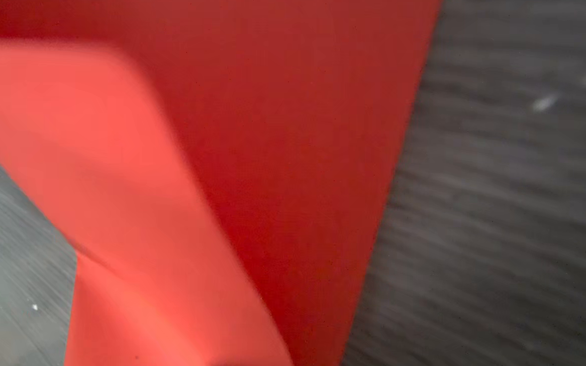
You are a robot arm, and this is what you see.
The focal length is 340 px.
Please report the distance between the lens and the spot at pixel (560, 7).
It's roughly 1.9 inches from the lens.
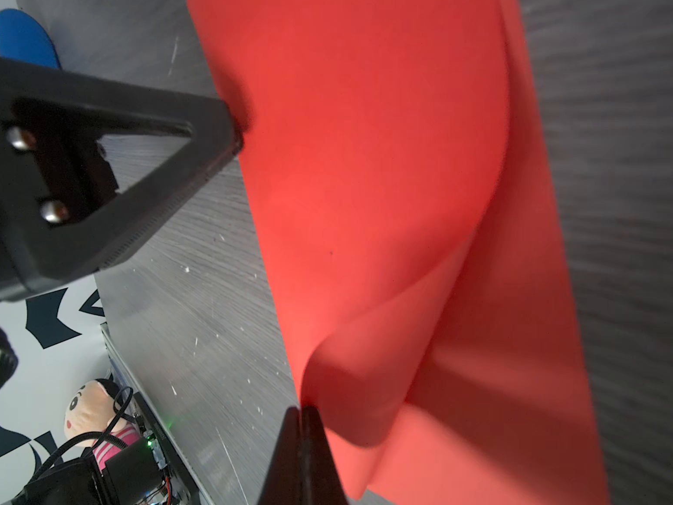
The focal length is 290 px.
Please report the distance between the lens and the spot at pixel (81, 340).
It's roughly 20.8 inches from the lens.
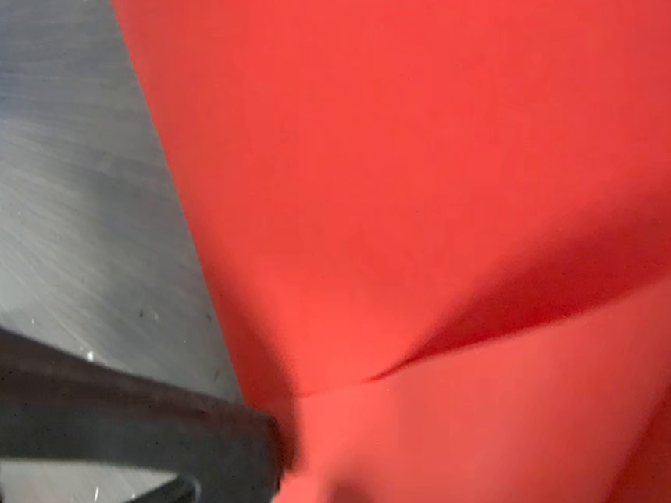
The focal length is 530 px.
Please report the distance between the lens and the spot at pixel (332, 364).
It's roughly 3.5 inches from the lens.
